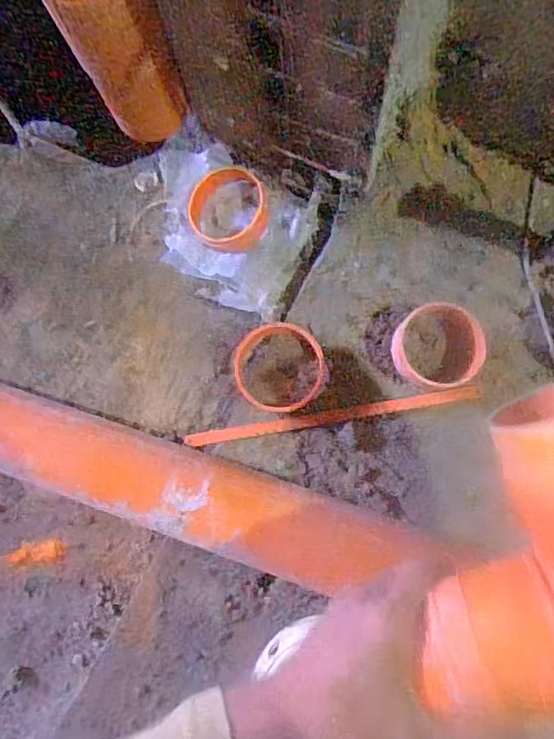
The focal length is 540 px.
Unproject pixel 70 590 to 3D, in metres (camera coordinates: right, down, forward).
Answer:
(-0.218, 0.234, 0.567)

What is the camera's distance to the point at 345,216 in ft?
1.887

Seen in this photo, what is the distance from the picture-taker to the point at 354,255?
57.0 centimetres

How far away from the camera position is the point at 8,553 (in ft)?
1.921

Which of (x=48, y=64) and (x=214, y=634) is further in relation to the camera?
(x=48, y=64)

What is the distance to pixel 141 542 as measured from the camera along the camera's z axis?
568 millimetres

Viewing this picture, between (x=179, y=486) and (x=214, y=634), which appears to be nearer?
(x=179, y=486)

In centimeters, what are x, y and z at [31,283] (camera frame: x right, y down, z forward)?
(-28.1, -9.9, 61.5)

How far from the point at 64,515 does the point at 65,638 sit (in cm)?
12.6

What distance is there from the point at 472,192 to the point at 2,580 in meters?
0.655

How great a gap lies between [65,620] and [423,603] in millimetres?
414

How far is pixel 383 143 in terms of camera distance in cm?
55.6

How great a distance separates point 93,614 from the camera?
1.840 ft

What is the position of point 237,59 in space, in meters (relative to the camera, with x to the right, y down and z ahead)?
(-0.033, -0.257, 0.445)

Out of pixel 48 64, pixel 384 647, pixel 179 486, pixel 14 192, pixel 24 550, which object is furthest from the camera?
pixel 48 64

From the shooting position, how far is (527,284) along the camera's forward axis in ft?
1.802

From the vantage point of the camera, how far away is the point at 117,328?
607mm

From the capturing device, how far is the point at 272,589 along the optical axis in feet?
1.728

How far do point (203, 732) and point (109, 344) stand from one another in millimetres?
411

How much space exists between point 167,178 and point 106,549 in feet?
1.380

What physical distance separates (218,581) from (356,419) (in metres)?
0.209

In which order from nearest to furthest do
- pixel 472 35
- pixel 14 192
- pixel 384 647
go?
pixel 384 647, pixel 472 35, pixel 14 192

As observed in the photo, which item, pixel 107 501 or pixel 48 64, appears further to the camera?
pixel 48 64
